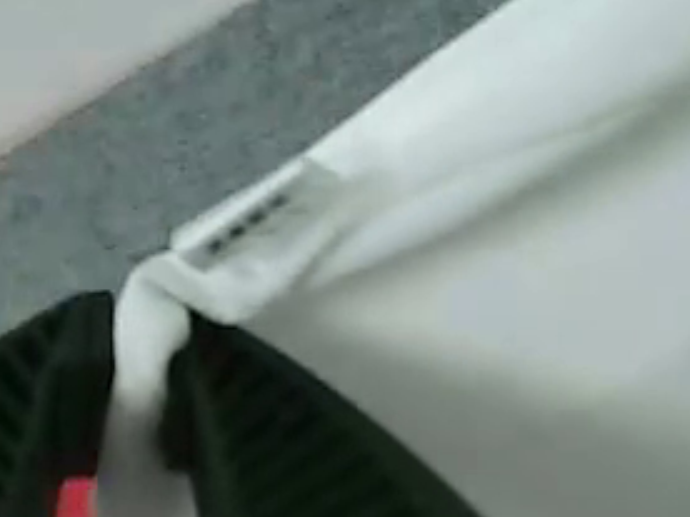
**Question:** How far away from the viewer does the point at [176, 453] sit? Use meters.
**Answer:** About 0.127 meters from the camera.

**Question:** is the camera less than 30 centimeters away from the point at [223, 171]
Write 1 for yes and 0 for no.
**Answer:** 0

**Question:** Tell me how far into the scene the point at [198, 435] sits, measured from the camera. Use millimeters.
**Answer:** 115 millimeters or so.

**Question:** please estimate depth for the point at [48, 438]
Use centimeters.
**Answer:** About 11.1 centimeters.

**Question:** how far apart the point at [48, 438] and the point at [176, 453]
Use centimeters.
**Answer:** They're about 1.9 centimeters apart.

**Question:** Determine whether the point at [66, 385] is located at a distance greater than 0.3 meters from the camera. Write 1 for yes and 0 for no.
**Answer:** 0

